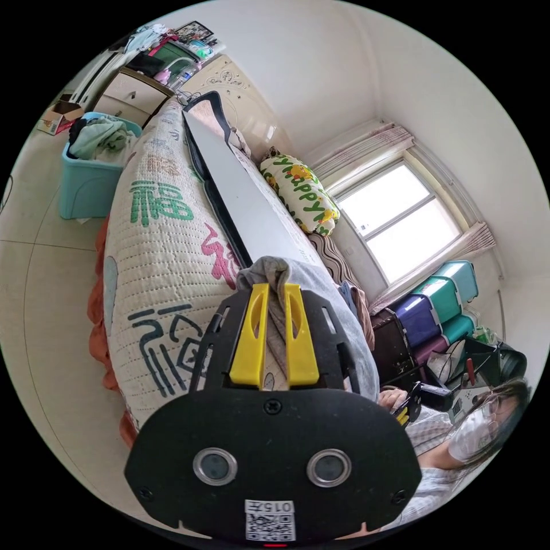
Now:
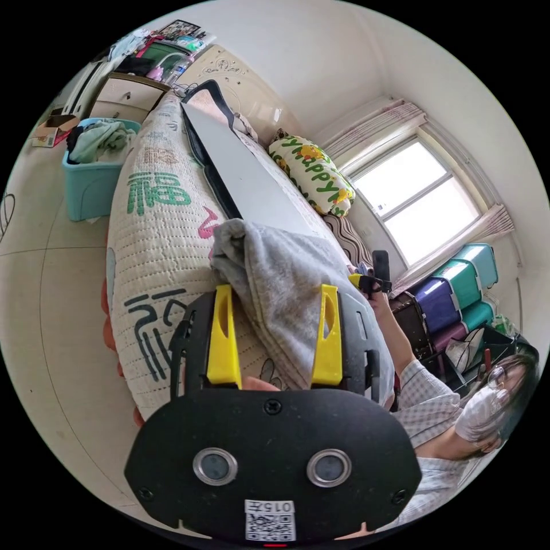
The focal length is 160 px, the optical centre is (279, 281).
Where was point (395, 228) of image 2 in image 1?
[377, 248]
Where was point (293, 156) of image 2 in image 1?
[283, 175]
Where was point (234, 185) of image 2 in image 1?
[232, 204]
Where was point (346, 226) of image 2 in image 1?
[330, 245]
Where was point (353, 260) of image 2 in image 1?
[336, 278]
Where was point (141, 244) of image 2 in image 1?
[147, 257]
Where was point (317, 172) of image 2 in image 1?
[305, 192]
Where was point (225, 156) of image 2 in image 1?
[223, 172]
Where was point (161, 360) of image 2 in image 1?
[169, 376]
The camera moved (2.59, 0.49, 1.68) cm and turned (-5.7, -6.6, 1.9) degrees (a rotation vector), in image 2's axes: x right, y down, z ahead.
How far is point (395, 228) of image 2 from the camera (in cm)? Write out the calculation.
In image 1: (377, 248)
Lens distortion: too large to triangulate
Depth by eye ≈ 202.3 cm
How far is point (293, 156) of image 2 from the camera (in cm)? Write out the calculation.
In image 1: (283, 175)
Lens distortion: too large to triangulate
Depth by eye ≈ 158.9 cm
